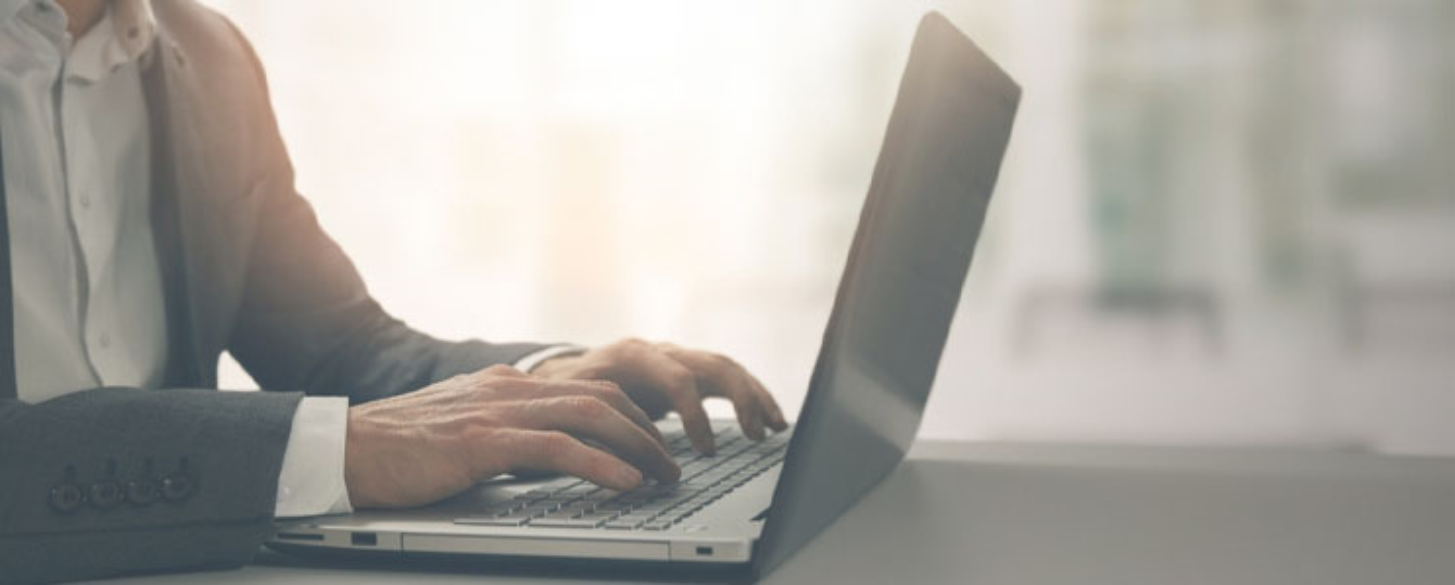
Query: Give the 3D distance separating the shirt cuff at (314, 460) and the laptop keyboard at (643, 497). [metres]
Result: 0.19
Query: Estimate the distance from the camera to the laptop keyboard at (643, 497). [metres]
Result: 1.26
